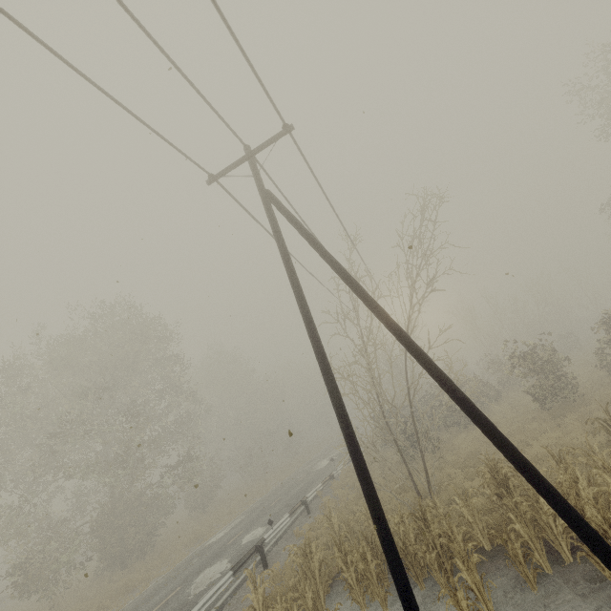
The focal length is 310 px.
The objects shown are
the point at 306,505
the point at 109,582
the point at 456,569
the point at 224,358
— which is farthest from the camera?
the point at 224,358

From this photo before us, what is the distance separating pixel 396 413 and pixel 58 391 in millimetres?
23500

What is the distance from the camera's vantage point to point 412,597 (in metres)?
5.52

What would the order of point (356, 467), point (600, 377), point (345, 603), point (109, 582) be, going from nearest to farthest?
point (356, 467) < point (345, 603) < point (600, 377) < point (109, 582)

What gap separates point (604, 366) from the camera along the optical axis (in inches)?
669

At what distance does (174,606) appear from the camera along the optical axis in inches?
465

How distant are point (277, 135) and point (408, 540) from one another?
37.3 ft

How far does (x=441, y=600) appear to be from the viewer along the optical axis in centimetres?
731

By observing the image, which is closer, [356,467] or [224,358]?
[356,467]

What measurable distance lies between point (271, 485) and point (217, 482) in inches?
232

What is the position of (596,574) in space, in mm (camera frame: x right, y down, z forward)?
(5958, 5508, 6262)

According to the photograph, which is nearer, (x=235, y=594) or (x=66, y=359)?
(x=235, y=594)

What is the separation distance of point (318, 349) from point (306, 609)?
708 centimetres

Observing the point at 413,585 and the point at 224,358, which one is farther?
the point at 224,358

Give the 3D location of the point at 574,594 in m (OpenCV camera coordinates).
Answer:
(5.33, 5.72, 6.05)

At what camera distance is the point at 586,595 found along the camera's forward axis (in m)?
5.93

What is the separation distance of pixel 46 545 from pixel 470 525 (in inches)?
881

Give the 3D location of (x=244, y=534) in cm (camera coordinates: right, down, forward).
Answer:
(-344, 1296, 1731)

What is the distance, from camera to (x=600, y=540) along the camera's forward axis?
4711 millimetres

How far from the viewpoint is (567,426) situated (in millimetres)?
13500
